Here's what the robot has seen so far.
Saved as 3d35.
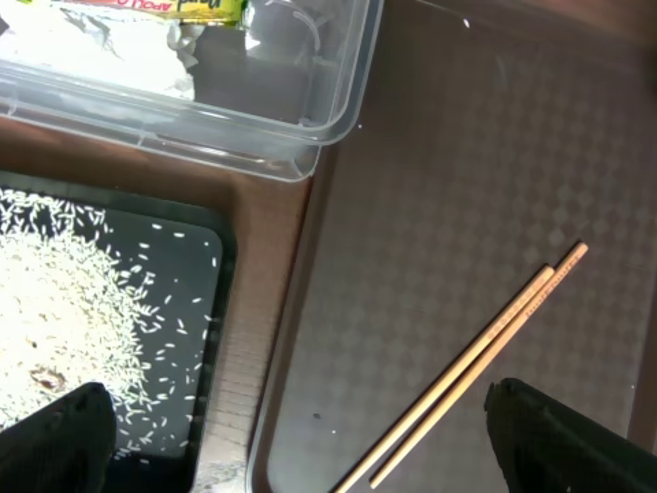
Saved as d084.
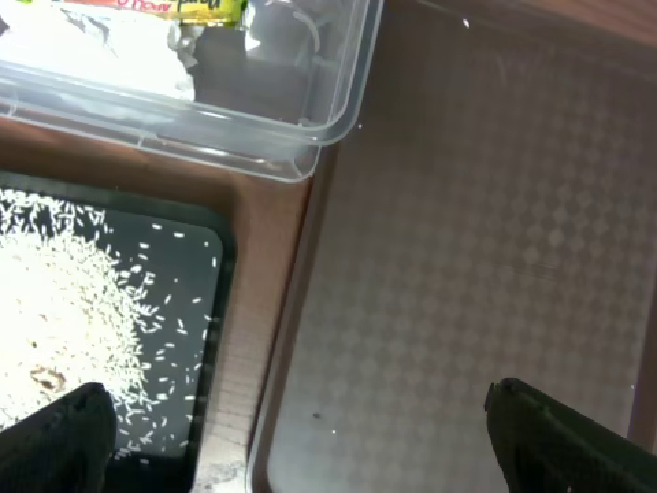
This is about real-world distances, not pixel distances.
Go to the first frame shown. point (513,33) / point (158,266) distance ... 12.6 inches
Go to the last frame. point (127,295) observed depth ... 11.5 inches
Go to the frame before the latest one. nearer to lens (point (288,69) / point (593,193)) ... Point (288,69)
